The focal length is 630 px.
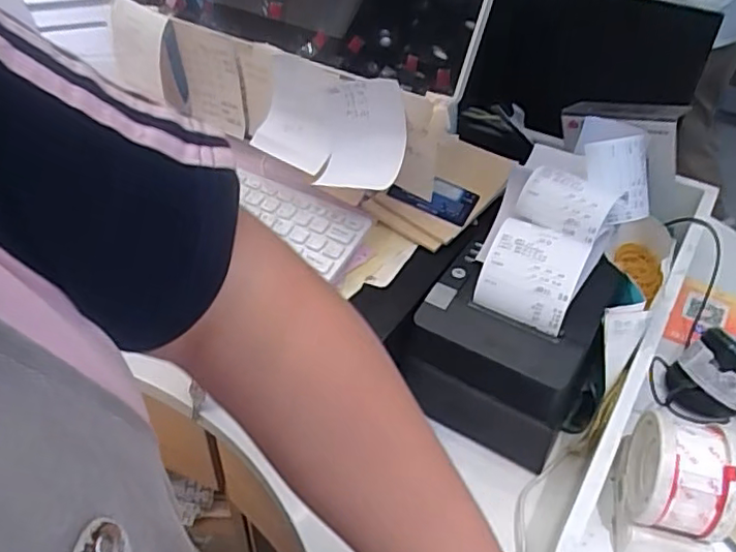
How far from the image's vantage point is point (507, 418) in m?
0.537

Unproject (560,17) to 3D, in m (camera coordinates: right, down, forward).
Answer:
(0.211, -0.283, 0.688)

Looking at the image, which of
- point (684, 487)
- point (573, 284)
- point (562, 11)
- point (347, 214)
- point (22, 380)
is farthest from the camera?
point (562, 11)

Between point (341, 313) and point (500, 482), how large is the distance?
348 mm

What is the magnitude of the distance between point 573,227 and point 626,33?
28.4 cm

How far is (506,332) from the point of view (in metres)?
0.531

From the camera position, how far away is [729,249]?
91.1 centimetres

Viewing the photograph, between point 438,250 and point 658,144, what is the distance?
0.255 meters

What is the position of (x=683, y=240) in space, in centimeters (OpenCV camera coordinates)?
(31.8, -3.6, 63.3)

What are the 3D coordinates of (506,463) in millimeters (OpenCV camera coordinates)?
(126, 171, 572)

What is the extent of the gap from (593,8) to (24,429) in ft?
2.244

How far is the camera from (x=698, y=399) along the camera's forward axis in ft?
2.011

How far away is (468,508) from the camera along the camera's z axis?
30.6 cm

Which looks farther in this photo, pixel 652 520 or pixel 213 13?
pixel 213 13

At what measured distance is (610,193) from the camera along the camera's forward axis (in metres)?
0.548

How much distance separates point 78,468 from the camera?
0.185m

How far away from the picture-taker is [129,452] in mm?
210

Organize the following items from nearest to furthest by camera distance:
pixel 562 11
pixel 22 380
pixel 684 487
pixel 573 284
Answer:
pixel 22 380, pixel 684 487, pixel 573 284, pixel 562 11

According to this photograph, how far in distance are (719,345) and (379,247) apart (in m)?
0.341

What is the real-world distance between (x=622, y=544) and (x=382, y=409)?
0.337 meters

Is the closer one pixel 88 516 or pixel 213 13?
pixel 88 516

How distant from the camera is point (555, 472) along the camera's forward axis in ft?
1.885

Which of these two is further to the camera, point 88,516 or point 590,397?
point 590,397
